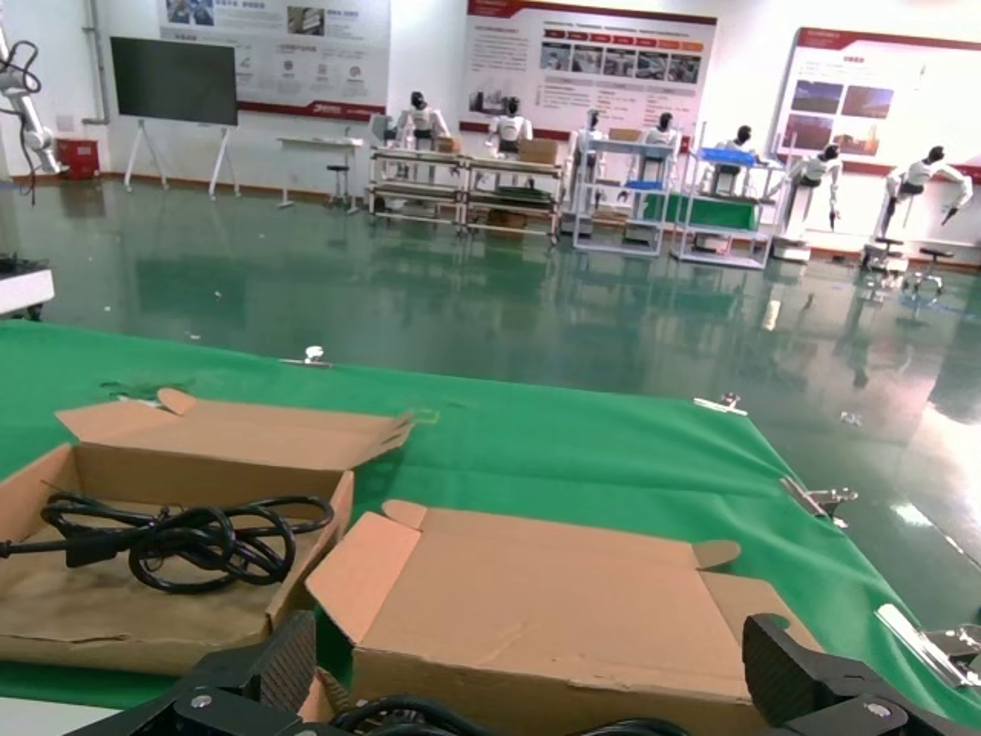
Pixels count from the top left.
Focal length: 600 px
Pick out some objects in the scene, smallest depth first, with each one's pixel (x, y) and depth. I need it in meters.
- open cardboard box: [524, 626]; 0.377 m
- black power cable: [249, 543]; 0.412 m
- metal clip: [952, 653]; 0.441 m
- open cardboard box: [186, 451]; 0.519 m
- white desk: [17, 293]; 2.718 m
- metal rack: [739, 164]; 5.655 m
- white humanoid robot: [805, 175]; 5.804 m
- white humanoid robot: [903, 184]; 5.807 m
- wall poster: [886, 101]; 5.850 m
- white humanoid robot: [419, 126]; 6.034 m
- red box: [80, 158]; 6.060 m
- wall poster: [324, 59]; 6.061 m
- wall poster: [563, 62]; 6.072 m
- metal rack: [537, 203]; 6.073 m
- metal rack: [643, 236]; 6.192 m
- metal rack: [448, 203]; 6.213 m
- white desk: [347, 147]; 6.220 m
- black stool: [917, 281]; 6.245 m

